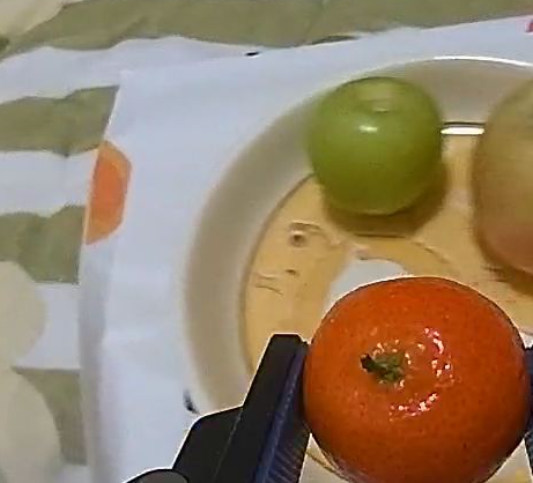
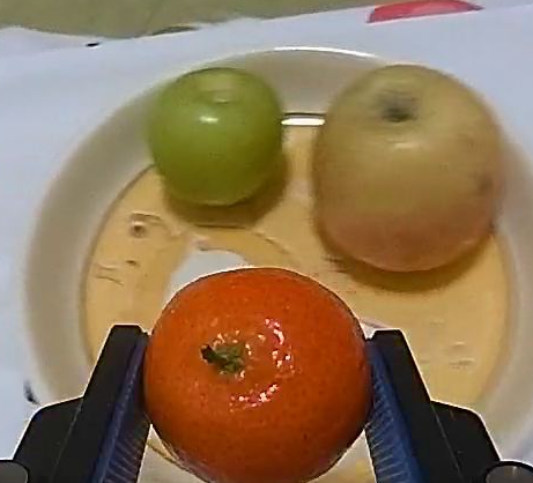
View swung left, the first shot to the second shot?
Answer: no
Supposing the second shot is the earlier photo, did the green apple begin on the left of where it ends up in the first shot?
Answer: yes
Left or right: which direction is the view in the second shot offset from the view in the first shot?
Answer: right
